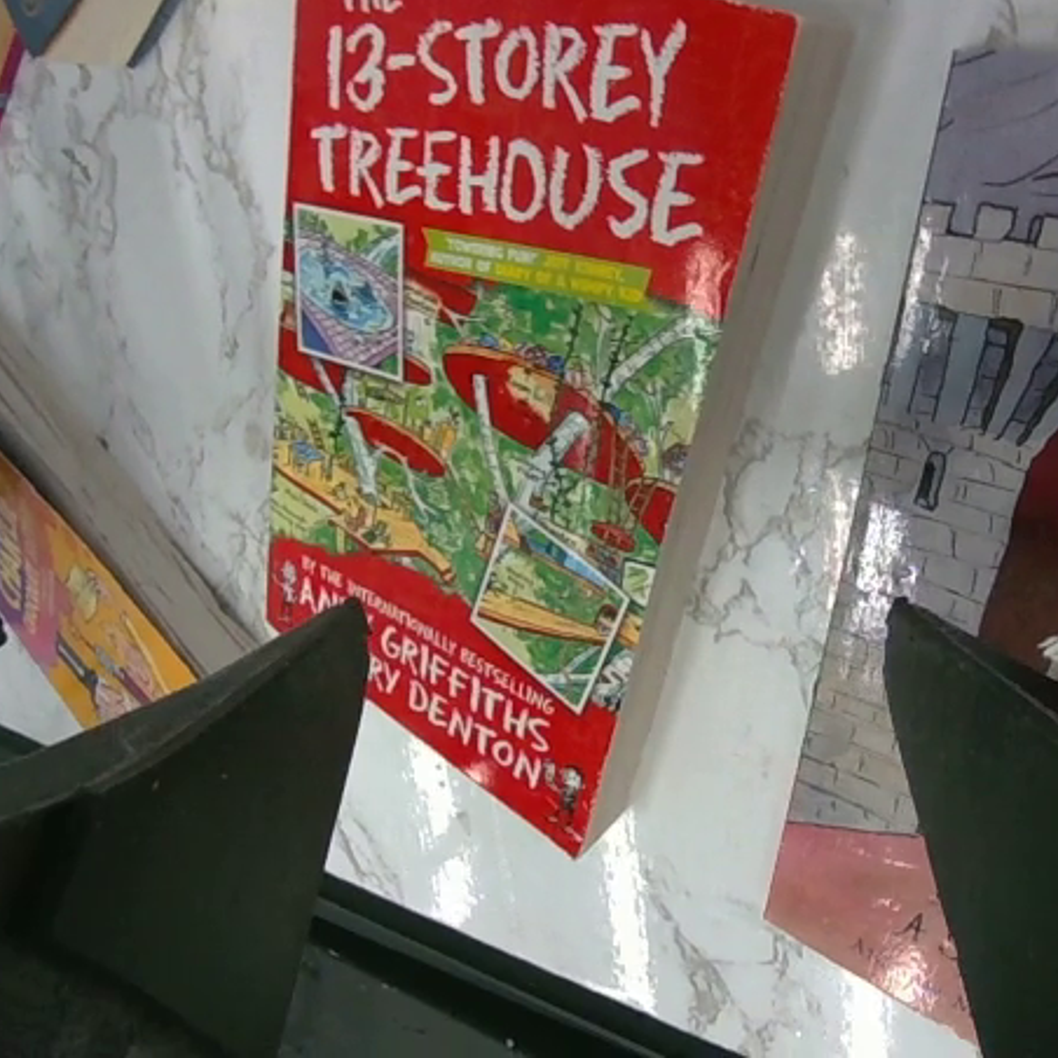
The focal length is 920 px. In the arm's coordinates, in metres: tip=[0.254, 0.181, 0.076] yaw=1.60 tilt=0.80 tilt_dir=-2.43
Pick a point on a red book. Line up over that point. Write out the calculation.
Red book: pixel (532, 134)
Going straight down, the gripper lands at: (781, 526)
Offset right in the picture ~ -0.047 m
Offset up in the picture ~ 0.080 m
Picture right, in the arm's axes = (cos(yaw), sin(yaw)) = (cos(1.60), sin(1.60)) = (-0.029, 1.000)
Picture up, in the arm's axes = (-sin(yaw), cos(yaw)) = (-1.000, -0.029)
Move = offset right * picture right + offset up * picture up = -0.047 * (-0.029, 1.000) + 0.080 * (-1.000, -0.029) = (-0.079, -0.049) m
Target = tip + move = (0.254, 0.181) + (-0.079, -0.049) = (0.175, 0.132) m
Distance to move = sqrt((-0.079)**2 + (-0.049)**2) = 0.093 m
Lined up before the move (within 0.02 m)? 0.093 >= 0.02, so no
